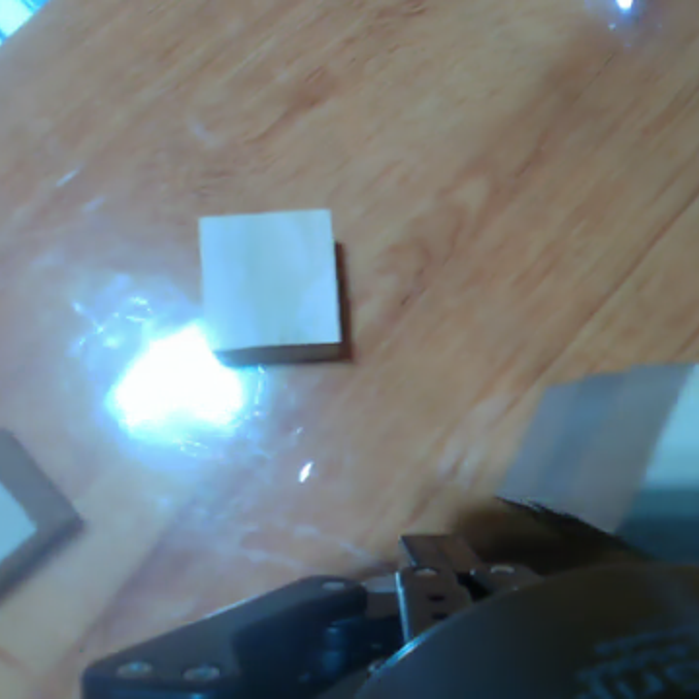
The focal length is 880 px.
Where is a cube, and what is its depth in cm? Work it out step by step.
Pixel: (266, 251)
Edge pixels: (202, 292), (337, 283)
Apparent size = sqrt((337 - 202)^2 + (292 - 283)^2) = 135 px
True size: about 5.0 cm
Depth = focal length * true size / apparent size = 880 * 5.0 / 135 = 32.6 cm
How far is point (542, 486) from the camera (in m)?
0.30
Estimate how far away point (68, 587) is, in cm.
35.7
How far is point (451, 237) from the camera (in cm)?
37.0
